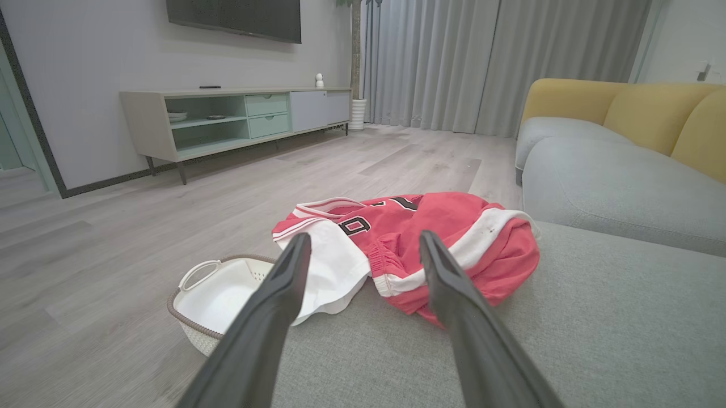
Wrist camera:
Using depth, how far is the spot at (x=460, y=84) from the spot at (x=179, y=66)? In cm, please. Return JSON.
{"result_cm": 308.5}
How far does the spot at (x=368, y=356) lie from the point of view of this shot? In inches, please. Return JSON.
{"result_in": 9.7}
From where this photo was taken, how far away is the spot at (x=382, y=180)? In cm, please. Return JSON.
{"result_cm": 180.6}
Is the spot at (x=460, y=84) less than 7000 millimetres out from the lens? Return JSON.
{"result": true}
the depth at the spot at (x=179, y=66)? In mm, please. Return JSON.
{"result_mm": 1766}
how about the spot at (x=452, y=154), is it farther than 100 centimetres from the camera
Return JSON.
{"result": true}
